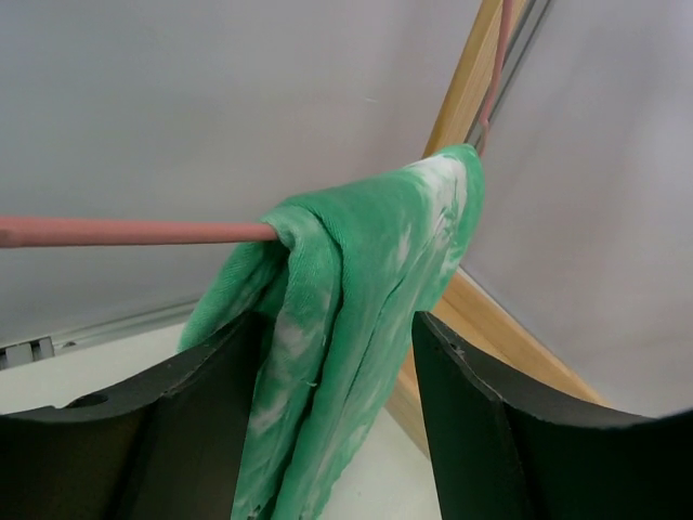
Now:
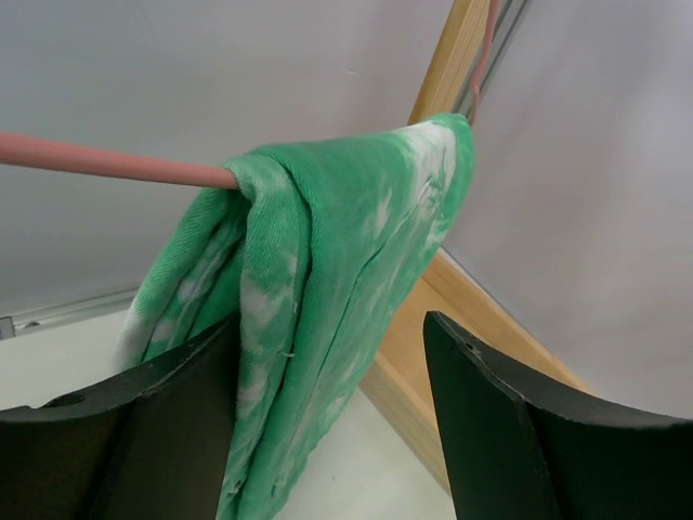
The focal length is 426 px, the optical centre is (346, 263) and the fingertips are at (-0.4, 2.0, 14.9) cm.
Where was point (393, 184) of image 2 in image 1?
[412, 219]
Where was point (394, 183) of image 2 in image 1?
[413, 218]
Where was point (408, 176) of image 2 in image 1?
[425, 210]
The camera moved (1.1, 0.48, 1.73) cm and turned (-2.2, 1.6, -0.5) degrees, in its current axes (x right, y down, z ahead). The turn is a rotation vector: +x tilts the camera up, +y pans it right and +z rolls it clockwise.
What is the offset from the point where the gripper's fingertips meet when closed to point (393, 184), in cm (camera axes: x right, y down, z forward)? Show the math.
In image 1: (412, 219)
Lens distortion: small
Without the rotation = (412, 219) rotated by (2.2, -1.6, 0.5) degrees = (401, 203)
Disparity in y = 203 - 184 = 19 px
Pixels from centre = 203 - 263 = -60 px
Depth = (focal length * move down - pixels from centre * move ahead) / disparity = (426 * 0.48 - (-60) * 1.73) / 19 = (204.48 - (-103.8)) / 19 = 308.28 / 19 = 16.2 cm
Right of the camera = (x - centre x) * depth / focal length = (393 - 346) * 16.2 / 426 = 1.8 cm
Down from the camera = (y - centre y) * depth / focal length = (184 - 263) * 16.2 / 426 = -3.0 cm
From the fingertips = (right, down, depth) - fingertips = (1.8, -3.0, 16.2) - (-0.4, 2.0, 14.9) = (2.2, -5.0, 1.3) cm
Between the fingers? no
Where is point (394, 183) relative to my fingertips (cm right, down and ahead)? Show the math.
In image 1: (413, 218)
Lens distortion: small
Without the rotation = (413, 218) rotated by (2.2, -1.6, 0.5) degrees = (402, 202)
Disparity in y = 202 - 183 = 19 px
Pixels from centre = 202 - 263 = -61 px
Depth = (focal length * move down - pixels from centre * move ahead) / disparity = (426 * 0.48 - (-61) * 1.73) / 19 = (204.48 - (-105.53)) / 19 = 310.01 / 19 = 16.3 cm
Right of the camera = (x - centre x) * depth / focal length = (394 - 346) * 16.3 / 426 = 1.8 cm
Down from the camera = (y - centre y) * depth / focal length = (183 - 263) * 16.3 / 426 = -3.1 cm
From the fingertips = (right, down, depth) - fingertips = (1.8, -3.1, 16.3) - (-0.4, 2.0, 14.9) = (2.2, -5.1, 1.4) cm
Between the fingers? no
